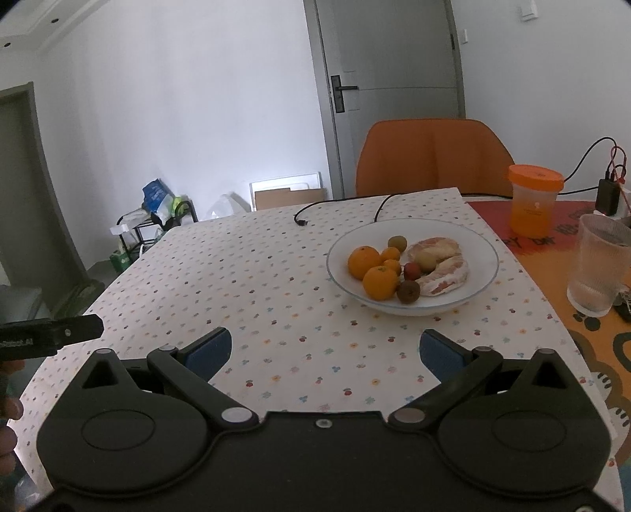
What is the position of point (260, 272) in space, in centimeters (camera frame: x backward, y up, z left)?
(-41.3, -1.6, 9.2)

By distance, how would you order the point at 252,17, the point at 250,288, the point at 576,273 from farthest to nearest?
the point at 252,17 → the point at 250,288 → the point at 576,273

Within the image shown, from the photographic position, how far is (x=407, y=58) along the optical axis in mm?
1337

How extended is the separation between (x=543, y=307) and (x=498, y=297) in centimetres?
5.7

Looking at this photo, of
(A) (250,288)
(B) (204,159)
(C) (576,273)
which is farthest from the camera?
(B) (204,159)

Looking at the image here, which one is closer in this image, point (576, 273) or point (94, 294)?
point (576, 273)

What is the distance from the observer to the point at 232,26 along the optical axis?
1283 millimetres

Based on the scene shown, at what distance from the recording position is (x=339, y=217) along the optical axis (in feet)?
1.768

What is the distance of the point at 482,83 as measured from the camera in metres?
1.143

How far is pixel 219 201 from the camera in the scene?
1.661 meters

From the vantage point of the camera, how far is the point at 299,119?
5.197 ft

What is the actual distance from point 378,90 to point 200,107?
1.080 metres

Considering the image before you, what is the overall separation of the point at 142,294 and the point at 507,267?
536 millimetres

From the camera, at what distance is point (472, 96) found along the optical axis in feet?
4.257

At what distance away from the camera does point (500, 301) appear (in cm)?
28.3

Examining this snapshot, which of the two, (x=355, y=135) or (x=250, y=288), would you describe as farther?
(x=355, y=135)

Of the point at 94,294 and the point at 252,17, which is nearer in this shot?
the point at 252,17

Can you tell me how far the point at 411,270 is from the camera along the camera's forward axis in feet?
1.059

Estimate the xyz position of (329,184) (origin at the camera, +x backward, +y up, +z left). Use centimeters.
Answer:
(-176.5, 47.3, -2.8)

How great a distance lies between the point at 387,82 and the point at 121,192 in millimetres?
2011

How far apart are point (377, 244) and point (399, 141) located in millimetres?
472

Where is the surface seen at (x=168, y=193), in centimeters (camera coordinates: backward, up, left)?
(-180.4, 47.3, 108.3)

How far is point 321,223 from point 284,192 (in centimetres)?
128.5
